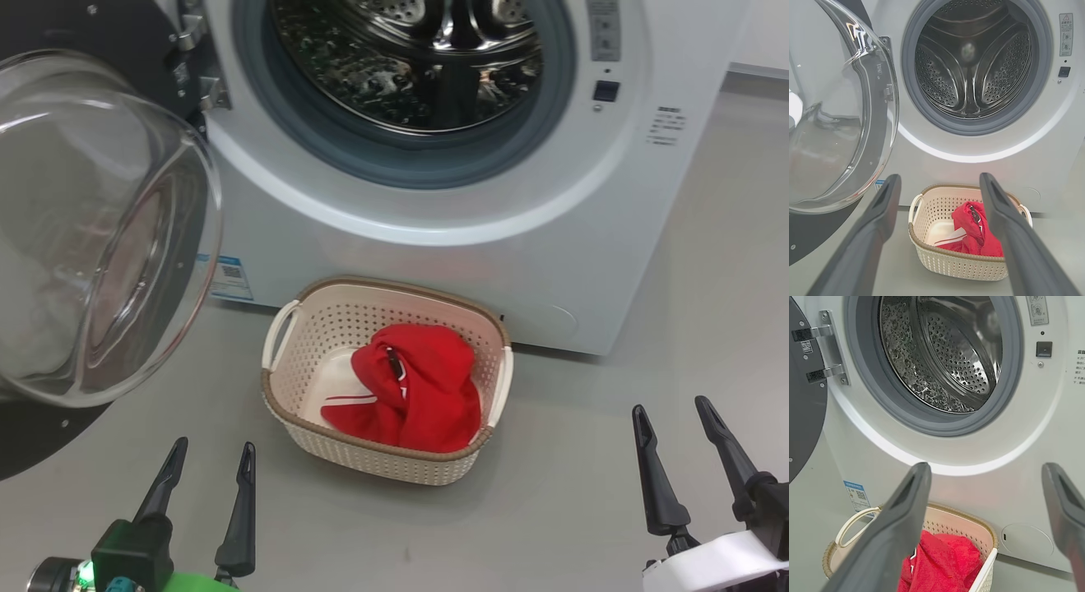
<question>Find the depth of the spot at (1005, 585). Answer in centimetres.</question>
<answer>55.5 cm.</answer>
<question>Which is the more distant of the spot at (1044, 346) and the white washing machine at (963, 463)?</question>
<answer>The white washing machine at (963, 463).</answer>
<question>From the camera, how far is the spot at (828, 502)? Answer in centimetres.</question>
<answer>88.5 cm.</answer>
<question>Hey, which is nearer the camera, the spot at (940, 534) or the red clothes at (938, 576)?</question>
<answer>The red clothes at (938, 576).</answer>
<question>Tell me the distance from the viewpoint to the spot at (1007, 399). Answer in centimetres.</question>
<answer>43.1 cm.</answer>
